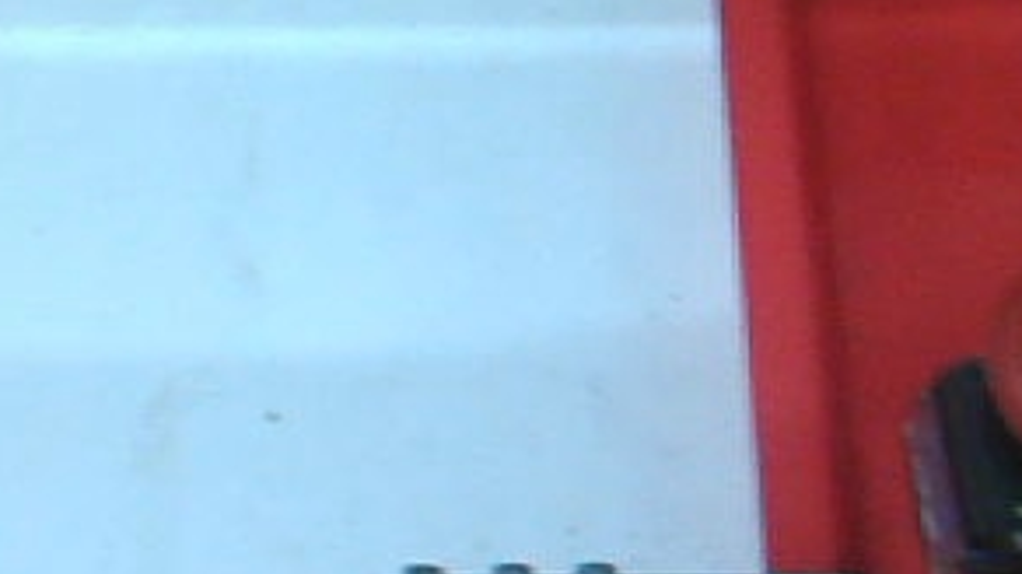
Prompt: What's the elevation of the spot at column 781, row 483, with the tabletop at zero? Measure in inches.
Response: about 1.3 inches

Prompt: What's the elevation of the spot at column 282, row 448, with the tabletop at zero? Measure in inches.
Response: about 0.0 inches

